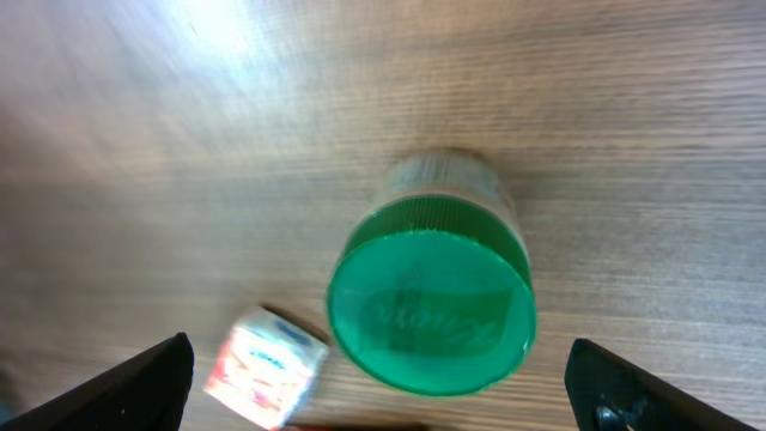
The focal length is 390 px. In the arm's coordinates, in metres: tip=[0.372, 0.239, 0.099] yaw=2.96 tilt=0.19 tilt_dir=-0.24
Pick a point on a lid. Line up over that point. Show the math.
Lid: pixel (432, 309)
Going straight down, the gripper lands at: (395, 294)
Gap right in the image ≈ 0.012 m
Gap up in the image ≈ -0.003 m
Image right, in the arm's axes = (cos(yaw), sin(yaw)) = (cos(2.96), sin(2.96)) = (-0.984, 0.181)
Image up, in the arm's axes = (-sin(yaw), cos(yaw)) = (-0.181, -0.984)
Move = gap right · image right + gap up · image up = 0.012 · (-0.984, 0.181) + (-0.003) · (-0.181, -0.984) = (-0.011, 0.005) m
Goal = tip + move = (0.372, 0.239) + (-0.011, 0.005) = (0.361, 0.244) m
Length of the move = √((-0.011)² + 0.005²) = 0.012 m
Already lined up (within 0.02 m)? 0.012 < 0.02, so yes
